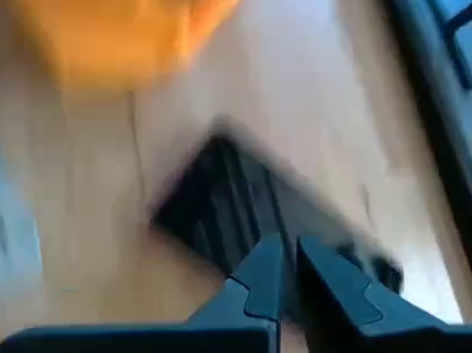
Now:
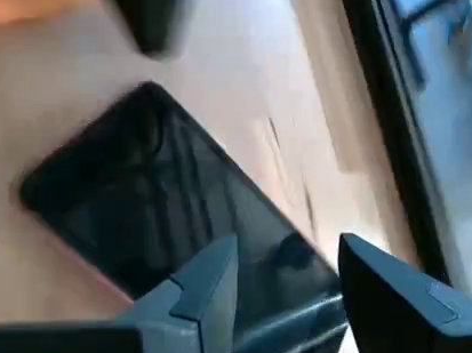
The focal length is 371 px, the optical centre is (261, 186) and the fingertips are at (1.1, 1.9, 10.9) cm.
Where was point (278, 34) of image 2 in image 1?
[329, 56]
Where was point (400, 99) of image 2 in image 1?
[445, 107]
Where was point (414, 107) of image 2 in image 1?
[460, 115]
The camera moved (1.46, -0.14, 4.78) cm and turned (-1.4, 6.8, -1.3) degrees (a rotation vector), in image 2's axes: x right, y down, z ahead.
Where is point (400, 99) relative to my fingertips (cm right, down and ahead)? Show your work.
Same point in image 1: (445, 107)
Lens distortion: small, but the point shifts too little to triangulate reliably
Depth by eye: about 25.4 cm
Right of the camera = (x - centre x) * depth / focal length = (400 - 261) * 25.4 / 371 = 9.5 cm
Down from the camera = (y - centre y) * depth / focal length = (99 - 186) * 25.4 / 371 = -6.0 cm
From the fingertips = (right, down, depth) - fingertips = (9.5, -6.0, 25.4) - (1.1, 1.9, 10.9) = (8.4, -7.9, 14.5) cm
If I closed now, would that point be between the fingertips? no
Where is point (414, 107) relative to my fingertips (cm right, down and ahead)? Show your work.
Same point in image 1: (460, 115)
Lens distortion: small
Without the rotation = (460, 115) rotated by (1.4, -6.8, 1.3) degrees = (409, 113)
Parallax in y = 113 - 107 = 6 px, too small to triangulate
Depth by eye: about 26.3 cm
Right of the camera = (x - centre x) * depth / focal length = (414 - 261) * 26.3 / 371 = 10.8 cm
Down from the camera = (y - centre y) * depth / focal length = (107 - 186) * 26.3 / 371 = -5.6 cm
From the fingertips = (right, down, depth) - fingertips = (10.8, -5.6, 26.3) - (1.1, 1.9, 10.9) = (9.7, -7.5, 15.4) cm
If I closed now, would that point be between the fingertips? no
